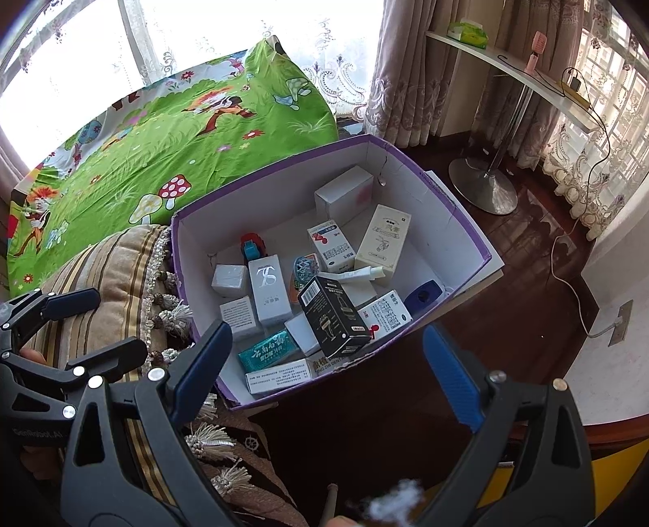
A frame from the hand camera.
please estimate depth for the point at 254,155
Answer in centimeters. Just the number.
33
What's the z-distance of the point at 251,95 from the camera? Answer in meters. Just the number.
0.46
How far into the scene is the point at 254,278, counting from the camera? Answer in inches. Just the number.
12
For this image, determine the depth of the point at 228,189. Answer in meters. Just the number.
0.29
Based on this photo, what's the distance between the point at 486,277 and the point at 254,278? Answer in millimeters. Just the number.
345
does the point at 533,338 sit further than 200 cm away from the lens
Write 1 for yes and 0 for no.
0
